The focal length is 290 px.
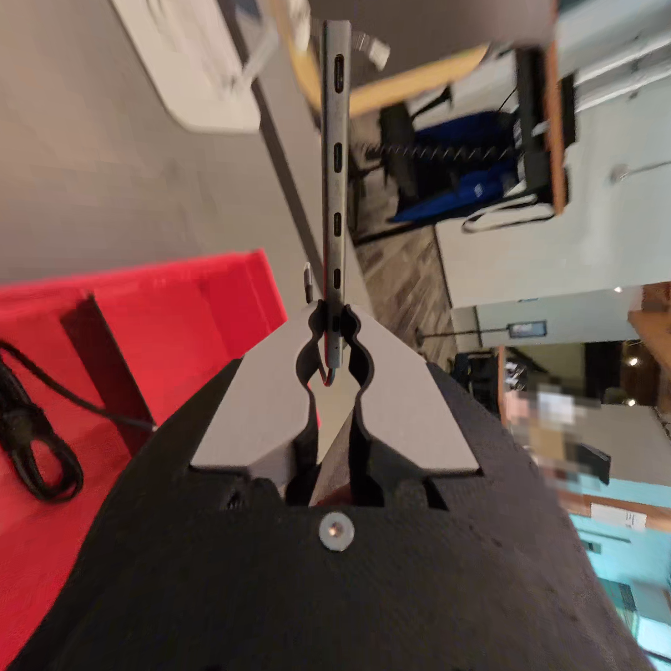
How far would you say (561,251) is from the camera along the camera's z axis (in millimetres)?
3822

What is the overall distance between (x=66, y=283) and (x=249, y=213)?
0.981 ft

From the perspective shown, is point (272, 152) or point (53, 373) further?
point (272, 152)

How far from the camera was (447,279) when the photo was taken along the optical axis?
4646 millimetres

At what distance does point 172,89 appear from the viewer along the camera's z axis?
1.086 ft

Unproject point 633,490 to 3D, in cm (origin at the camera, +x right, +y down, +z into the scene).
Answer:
(511.3, 266.0, 496.6)

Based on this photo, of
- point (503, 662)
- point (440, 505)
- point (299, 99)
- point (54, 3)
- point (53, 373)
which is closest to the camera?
point (503, 662)

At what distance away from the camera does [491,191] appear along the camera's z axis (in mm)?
1694

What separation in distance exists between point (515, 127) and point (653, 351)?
5.637 meters

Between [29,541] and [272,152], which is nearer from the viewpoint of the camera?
[29,541]

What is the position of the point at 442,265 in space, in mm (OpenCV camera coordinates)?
(1721, -1136, 4651)

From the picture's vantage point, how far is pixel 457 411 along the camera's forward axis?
0.254 feet

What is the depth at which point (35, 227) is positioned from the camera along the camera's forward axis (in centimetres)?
22.7

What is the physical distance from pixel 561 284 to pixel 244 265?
16.358ft

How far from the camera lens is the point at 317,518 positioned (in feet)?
0.169

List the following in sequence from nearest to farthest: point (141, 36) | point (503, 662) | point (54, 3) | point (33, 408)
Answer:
point (503, 662) → point (33, 408) → point (54, 3) → point (141, 36)

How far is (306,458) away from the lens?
2.90 inches

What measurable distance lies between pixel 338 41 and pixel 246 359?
0.096 m

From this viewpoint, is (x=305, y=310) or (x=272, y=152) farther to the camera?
(x=272, y=152)

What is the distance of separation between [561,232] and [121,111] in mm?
4787

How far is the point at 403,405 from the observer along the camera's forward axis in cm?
7.9

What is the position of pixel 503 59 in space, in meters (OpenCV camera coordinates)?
(1.627, -2.673, 2.771)

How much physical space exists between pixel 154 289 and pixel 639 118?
483.7cm
